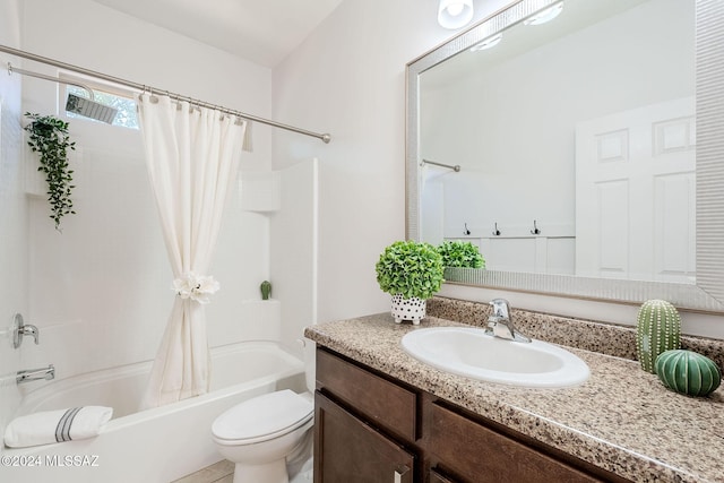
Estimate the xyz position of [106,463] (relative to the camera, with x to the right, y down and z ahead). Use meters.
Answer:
(-1.13, 0.98, 1.37)

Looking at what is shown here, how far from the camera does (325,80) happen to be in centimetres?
212

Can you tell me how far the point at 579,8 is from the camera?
0.98 metres

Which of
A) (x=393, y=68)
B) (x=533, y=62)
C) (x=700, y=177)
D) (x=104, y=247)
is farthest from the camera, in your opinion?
(x=104, y=247)

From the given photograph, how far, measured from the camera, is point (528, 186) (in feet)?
3.66

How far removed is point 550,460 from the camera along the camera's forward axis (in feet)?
1.77

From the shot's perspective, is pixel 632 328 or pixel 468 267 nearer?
pixel 632 328

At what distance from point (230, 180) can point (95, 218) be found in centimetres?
100

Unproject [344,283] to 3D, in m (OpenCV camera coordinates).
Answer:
(-0.11, 0.26, 1.90)

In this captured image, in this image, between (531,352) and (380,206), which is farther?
(380,206)

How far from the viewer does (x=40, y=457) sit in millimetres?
1263

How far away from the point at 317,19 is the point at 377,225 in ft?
5.06

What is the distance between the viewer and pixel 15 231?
146 cm

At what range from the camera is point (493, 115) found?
1215mm

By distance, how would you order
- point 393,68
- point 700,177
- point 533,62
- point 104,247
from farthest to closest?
point 104,247, point 393,68, point 533,62, point 700,177

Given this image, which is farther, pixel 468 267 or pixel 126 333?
pixel 126 333

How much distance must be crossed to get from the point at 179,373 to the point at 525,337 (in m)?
1.65

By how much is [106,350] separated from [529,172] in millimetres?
2623

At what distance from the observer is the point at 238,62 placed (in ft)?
8.57

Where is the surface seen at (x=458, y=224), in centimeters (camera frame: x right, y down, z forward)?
(41, -7, 132)

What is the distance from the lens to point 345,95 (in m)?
1.93

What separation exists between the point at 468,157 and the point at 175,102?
1.61 m

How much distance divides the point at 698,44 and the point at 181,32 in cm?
286
